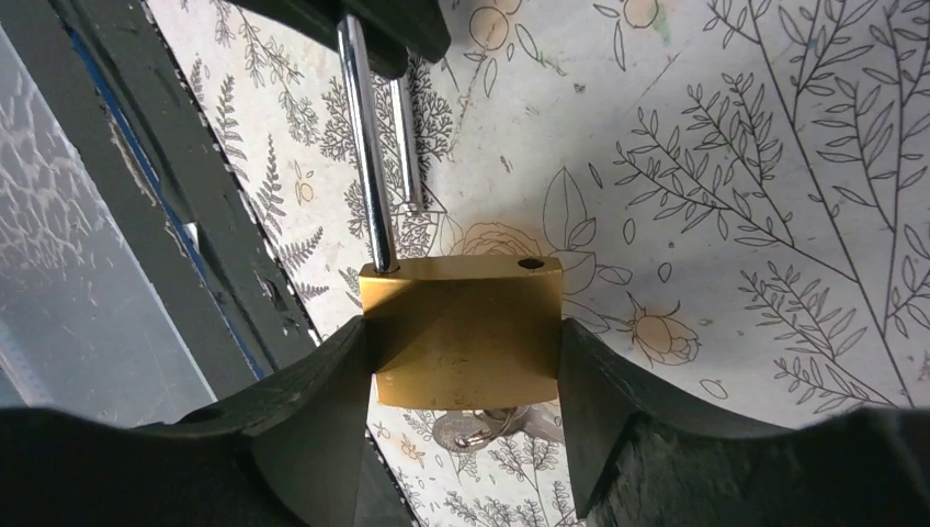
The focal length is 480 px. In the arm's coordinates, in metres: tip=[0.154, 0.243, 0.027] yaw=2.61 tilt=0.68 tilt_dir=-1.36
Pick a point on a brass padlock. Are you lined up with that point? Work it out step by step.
Brass padlock: at (461, 331)
Going straight down, the gripper lands at: (466, 327)
Offset right in the picture ≈ 0.006 m
Offset up in the picture ≈ 0.008 m
Picture right, in the arm's axes = (cos(yaw), sin(yaw)) = (cos(2.61), sin(2.61)) = (-0.862, 0.507)
Picture up, in the arm's axes = (-sin(yaw), cos(yaw)) = (-0.507, -0.862)
Move = offset right × picture right + offset up × picture up = 0.006 × (-0.862, 0.507) + 0.008 × (-0.507, -0.862) = (-0.009, -0.004) m
Goal = tip + move = (0.154, 0.243) + (-0.009, -0.004) = (0.145, 0.239) m
Length of the move = √((-0.009)² + (-0.004)²) = 0.010 m
Lined up (within 0.02 m)? 0.010 < 0.02, so yes
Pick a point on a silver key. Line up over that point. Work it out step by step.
Silver key: at (477, 430)
Going straight down, the gripper lands at: (466, 327)
Offset right in the picture ≈ -0.005 m, after correcting for the viewing angle (in raw pixels, the point is right of the landing spot)
Offset up in the picture ≈ -0.055 m
Picture right, in the arm's axes = (cos(yaw), sin(yaw)) = (cos(2.61), sin(2.61)) = (-0.862, 0.507)
Picture up, in the arm's axes = (-sin(yaw), cos(yaw)) = (-0.507, -0.862)
Move = offset right × picture right + offset up × picture up = -0.005 × (-0.862, 0.507) + (-0.055) × (-0.507, -0.862) = (0.032, 0.045) m
Goal = tip + move = (0.154, 0.243) + (0.032, 0.045) = (0.186, 0.288) m
Length of the move = √(0.032² + 0.045²) = 0.055 m
Lined up before the move (within 0.02 m)? 0.055 ≥ 0.02, so no
